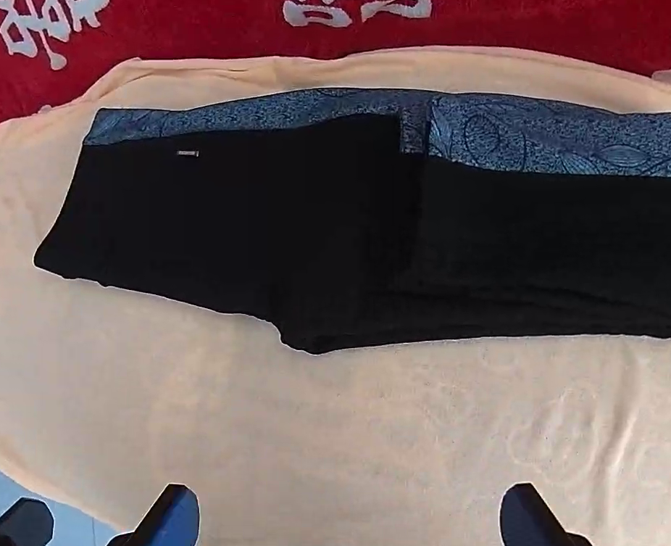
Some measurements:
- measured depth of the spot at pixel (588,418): 259 millimeters
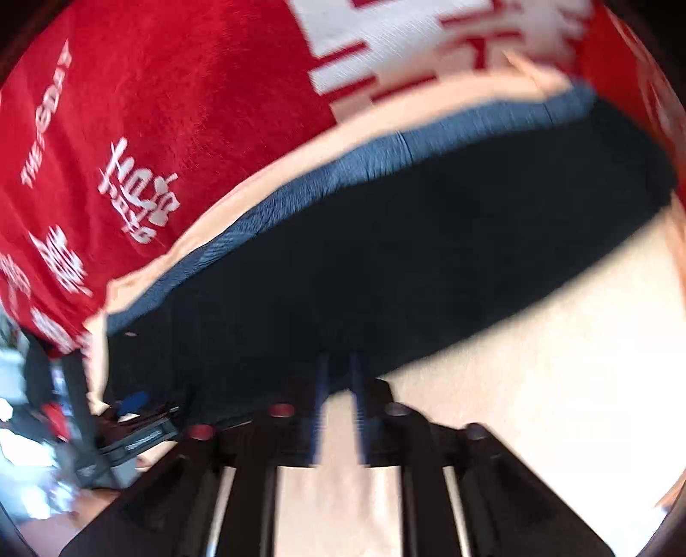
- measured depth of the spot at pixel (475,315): 139 millimeters
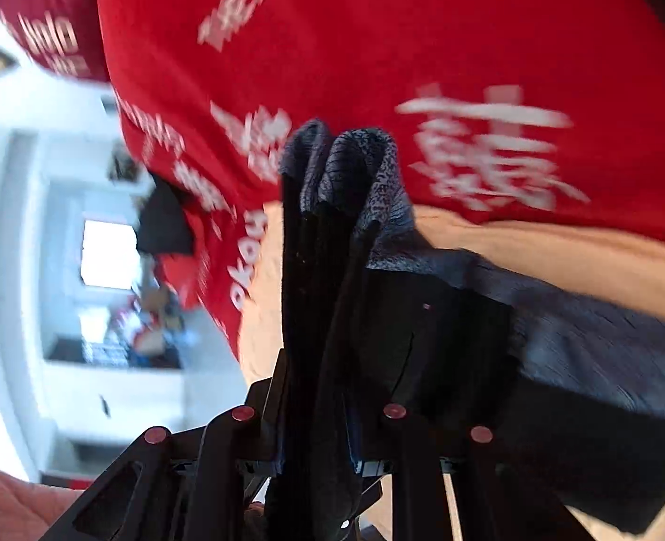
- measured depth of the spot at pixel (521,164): 208 millimeters
